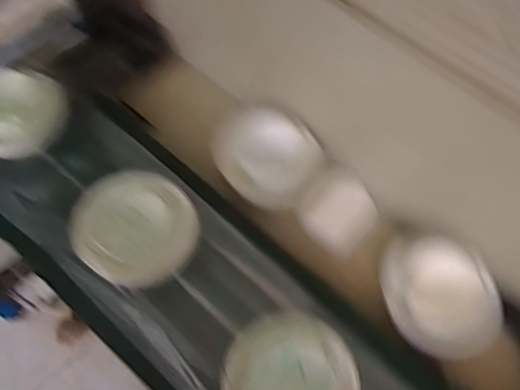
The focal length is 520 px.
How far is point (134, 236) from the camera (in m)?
0.497
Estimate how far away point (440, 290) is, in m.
0.528
